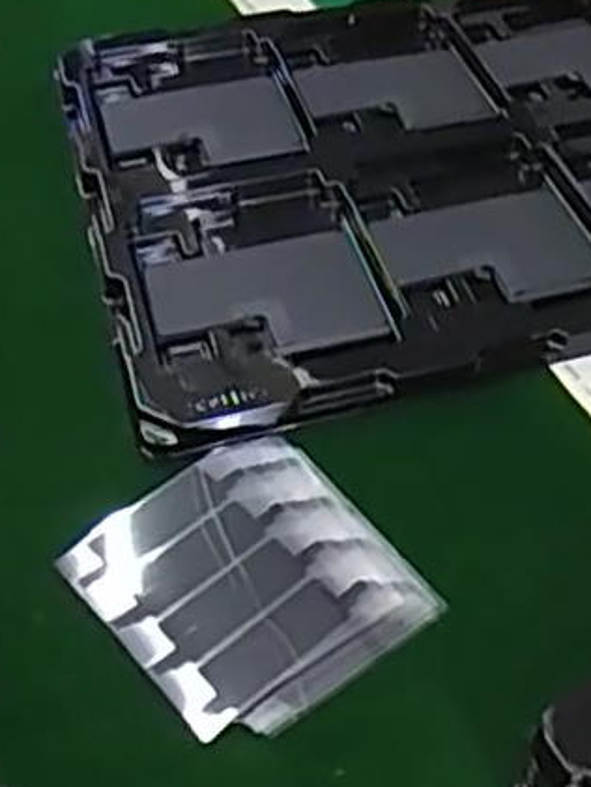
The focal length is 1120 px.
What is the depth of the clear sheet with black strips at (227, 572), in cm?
37.3
